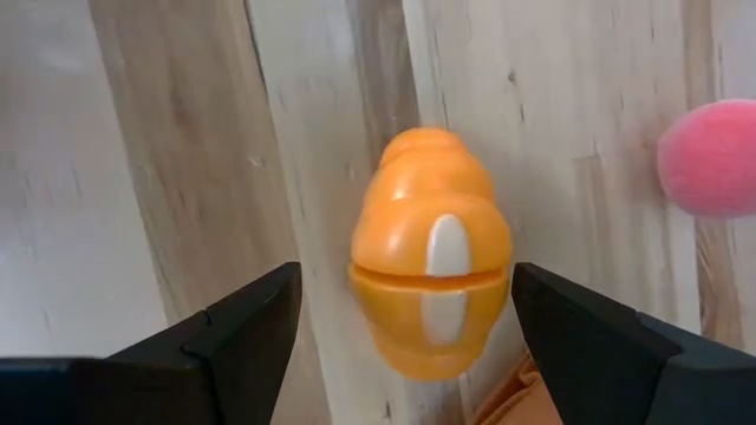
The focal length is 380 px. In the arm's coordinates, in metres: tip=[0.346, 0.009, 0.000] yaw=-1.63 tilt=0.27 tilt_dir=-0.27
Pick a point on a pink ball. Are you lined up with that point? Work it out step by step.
Pink ball: pixel (706, 145)
Where the gripper would land: (415, 282)
Offset right in the image ≈ 0.080 m
Offset up in the image ≈ 0.039 m
Image right, in the arm's axes = (cos(yaw), sin(yaw)) = (cos(-1.63), sin(-1.63)) = (-0.059, -0.998)
Image up, in the arm's axes = (-sin(yaw), cos(yaw)) = (0.998, -0.059)
Move = offset right × image right + offset up × image up = 0.080 × (-0.059, -0.998) + 0.039 × (0.998, -0.059) = (0.034, -0.082) m
Goal = tip + move = (0.346, 0.009) + (0.034, -0.082) = (0.380, -0.073) m
Distance to move = √(0.034² + (-0.082)²) = 0.089 m
Lined up (within 0.02 m)? 0.089 ≥ 0.02, so no
